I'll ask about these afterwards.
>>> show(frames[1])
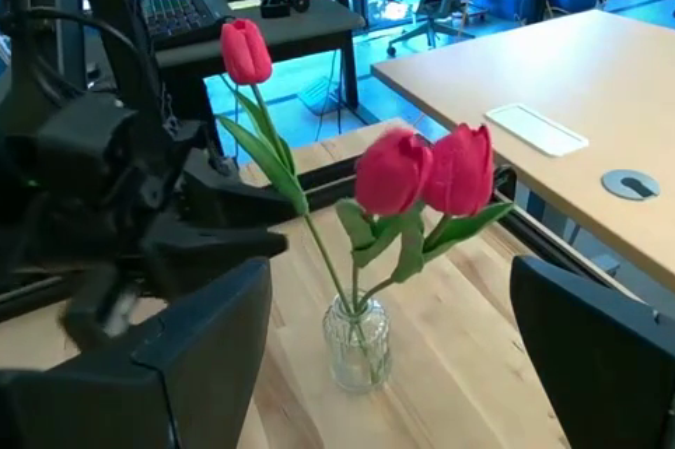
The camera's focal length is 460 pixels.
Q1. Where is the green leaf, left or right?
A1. Right

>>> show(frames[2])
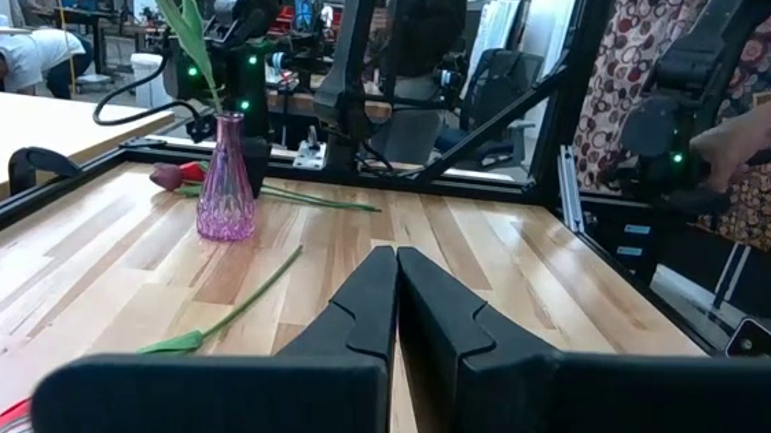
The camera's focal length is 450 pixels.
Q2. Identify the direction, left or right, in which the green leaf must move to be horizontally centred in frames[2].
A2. Right

